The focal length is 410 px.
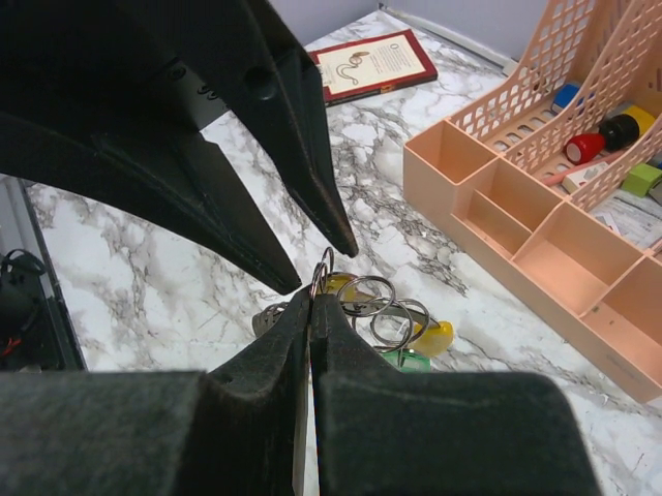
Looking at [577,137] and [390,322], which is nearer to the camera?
[390,322]

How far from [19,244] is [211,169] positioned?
0.573m

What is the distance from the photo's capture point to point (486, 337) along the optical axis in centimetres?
40.9

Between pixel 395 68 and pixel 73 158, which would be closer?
pixel 73 158

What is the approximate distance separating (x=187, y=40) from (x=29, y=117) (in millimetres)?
40

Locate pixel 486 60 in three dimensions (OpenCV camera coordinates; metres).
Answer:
(0.255, -0.314, 0.669)

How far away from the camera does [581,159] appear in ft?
1.629

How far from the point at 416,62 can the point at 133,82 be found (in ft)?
2.052

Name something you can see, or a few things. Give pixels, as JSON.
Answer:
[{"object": "keyring", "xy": [327, 260]}]

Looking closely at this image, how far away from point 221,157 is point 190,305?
0.343 metres

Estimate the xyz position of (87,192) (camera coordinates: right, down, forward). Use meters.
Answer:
(-0.070, -0.016, 0.114)

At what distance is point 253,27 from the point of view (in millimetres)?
94

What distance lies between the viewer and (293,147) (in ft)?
0.400

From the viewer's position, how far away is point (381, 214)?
0.512 m

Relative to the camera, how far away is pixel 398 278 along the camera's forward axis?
45.9 cm

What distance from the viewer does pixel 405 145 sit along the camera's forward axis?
453mm

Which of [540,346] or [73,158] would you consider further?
[540,346]

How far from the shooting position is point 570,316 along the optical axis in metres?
0.372
